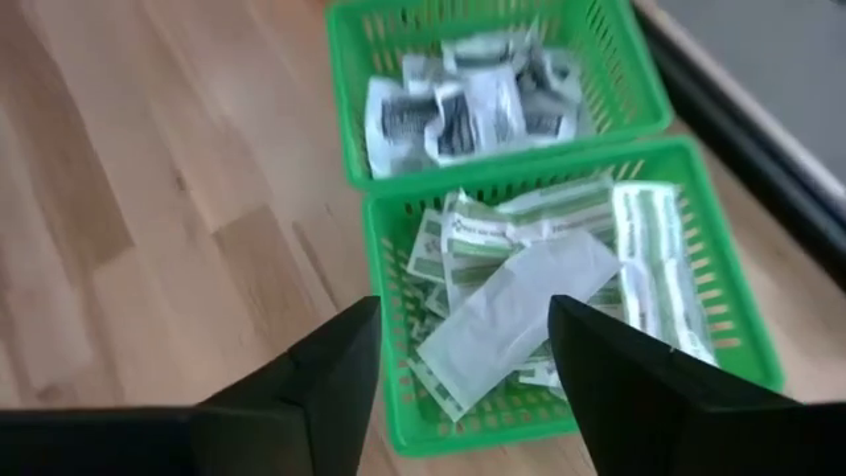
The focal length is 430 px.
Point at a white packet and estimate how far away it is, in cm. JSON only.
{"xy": [492, 332], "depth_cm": 18.1}
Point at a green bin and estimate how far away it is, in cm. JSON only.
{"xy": [518, 415], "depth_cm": 17.1}
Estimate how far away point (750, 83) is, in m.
0.25
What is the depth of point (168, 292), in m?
0.25
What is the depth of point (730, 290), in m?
0.17
